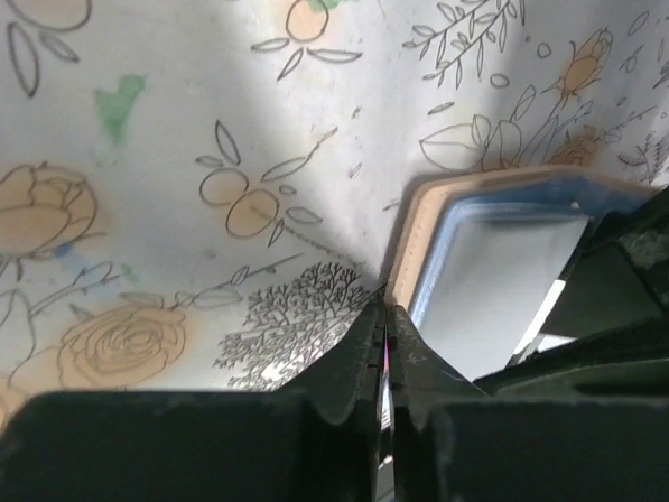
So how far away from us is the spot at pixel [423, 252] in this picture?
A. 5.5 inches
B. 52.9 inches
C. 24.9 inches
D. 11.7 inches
A
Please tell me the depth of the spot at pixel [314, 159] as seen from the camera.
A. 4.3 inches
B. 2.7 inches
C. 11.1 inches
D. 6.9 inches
A
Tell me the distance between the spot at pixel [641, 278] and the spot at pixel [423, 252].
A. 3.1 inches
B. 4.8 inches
A
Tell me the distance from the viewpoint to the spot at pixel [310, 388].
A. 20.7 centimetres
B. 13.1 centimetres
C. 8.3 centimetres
C
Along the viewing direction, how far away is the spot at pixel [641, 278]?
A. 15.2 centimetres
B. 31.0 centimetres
A
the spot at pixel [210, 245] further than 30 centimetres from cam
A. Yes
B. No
B
